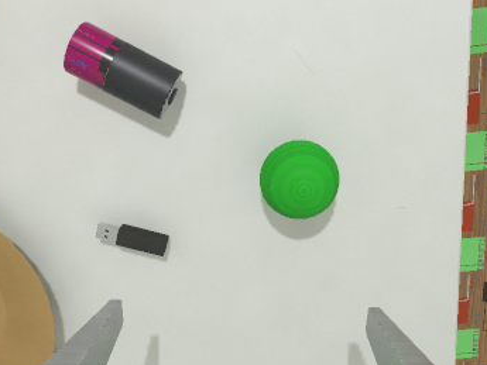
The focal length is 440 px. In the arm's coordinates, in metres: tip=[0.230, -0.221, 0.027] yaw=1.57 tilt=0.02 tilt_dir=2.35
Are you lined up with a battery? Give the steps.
Battery: at (122, 69)
Going straight down, the gripper lands at: (243, 242)
Offset right in the image ~ -0.058 m
Offset up in the image ~ 0.095 m
Image right, in the arm's axes = (cos(yaw), sin(yaw)) = (cos(1.57), sin(1.57)) = (0.001, 1.000)
Image up, in the arm's axes = (-sin(yaw), cos(yaw)) = (-1.000, 0.001)
Move = offset right * image right + offset up * image up = -0.058 * (0.001, 1.000) + 0.095 * (-1.000, 0.001) = (-0.095, -0.058) m
Target = tip + move = (0.230, -0.221) + (-0.095, -0.058) = (0.135, -0.279) m
Distance to move = sqrt((-0.095)**2 + (-0.058)**2) = 0.111 m
Lined up (within 0.02 m)? 0.111 >= 0.02, so no
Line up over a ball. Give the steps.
Ball: at (299, 179)
Going straight down, the gripper lands at: (243, 242)
Offset right in the image ~ 0.024 m
Offset up in the image ~ 0.048 m
Image right, in the arm's axes = (cos(yaw), sin(yaw)) = (cos(1.57), sin(1.57)) = (0.001, 1.000)
Image up, in the arm's axes = (-sin(yaw), cos(yaw)) = (-1.000, 0.001)
Move = offset right * image right + offset up * image up = 0.024 * (0.001, 1.000) + 0.048 * (-1.000, 0.001) = (-0.048, 0.024) m
Target = tip + move = (0.230, -0.221) + (-0.048, 0.024) = (0.182, -0.197) m
Distance to move = sqrt((-0.048)**2 + 0.024**2) = 0.054 m
Lined up already (within 0.02 m)? 0.054 >= 0.02, so no
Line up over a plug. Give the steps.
Plug: at (133, 238)
Going straight down, the gripper lands at: (243, 242)
Offset right in the image ~ -0.061 m
Offset up in the image ~ 0.005 m
Image right, in the arm's axes = (cos(yaw), sin(yaw)) = (cos(1.57), sin(1.57)) = (0.001, 1.000)
Image up, in the arm's axes = (-sin(yaw), cos(yaw)) = (-1.000, 0.001)
Move = offset right * image right + offset up * image up = -0.061 * (0.001, 1.000) + 0.005 * (-1.000, 0.001) = (-0.005, -0.061) m
Target = tip + move = (0.230, -0.221) + (-0.005, -0.061) = (0.225, -0.282) m
Distance to move = sqrt((-0.005)**2 + (-0.061)**2) = 0.061 m
Lined up already (within 0.02 m)? 0.061 >= 0.02, so no
